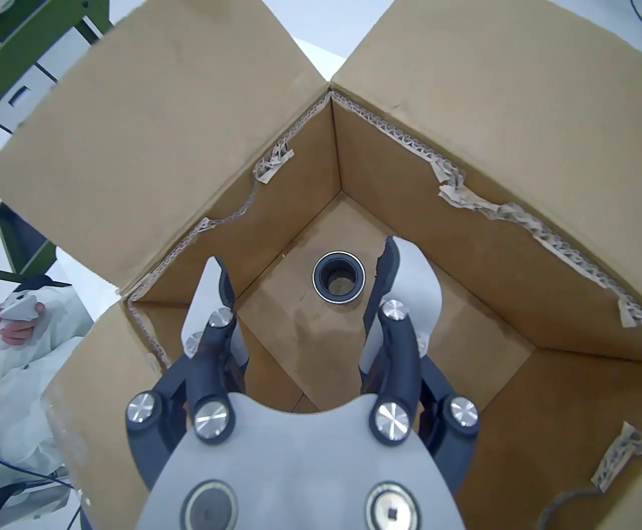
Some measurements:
real distance the spot at pixel x=135, y=215 to the spot at pixel x=84, y=492:
8.0 inches
the spot at pixel x=437, y=425 depth estimate:
2.6 inches
viewer distance to the spot at pixel x=84, y=492:
5.8 inches
lens-to-spot at pixel x=158, y=144 distance:
6.2 inches
distance from camera to the spot at pixel x=311, y=161:
8.9 inches
the spot at pixel x=309, y=263 vs the spot at pixel x=135, y=215 nearer camera:
the spot at pixel x=135, y=215
